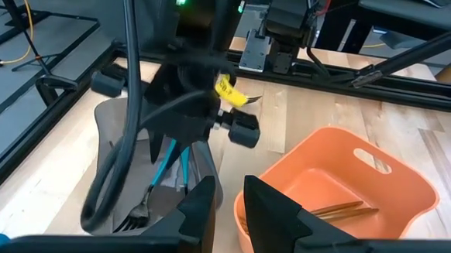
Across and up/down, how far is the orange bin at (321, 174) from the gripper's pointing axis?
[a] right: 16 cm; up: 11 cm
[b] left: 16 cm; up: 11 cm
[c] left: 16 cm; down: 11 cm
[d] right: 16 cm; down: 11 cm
[d]
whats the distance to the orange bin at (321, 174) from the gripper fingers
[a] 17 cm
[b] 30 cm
[b]
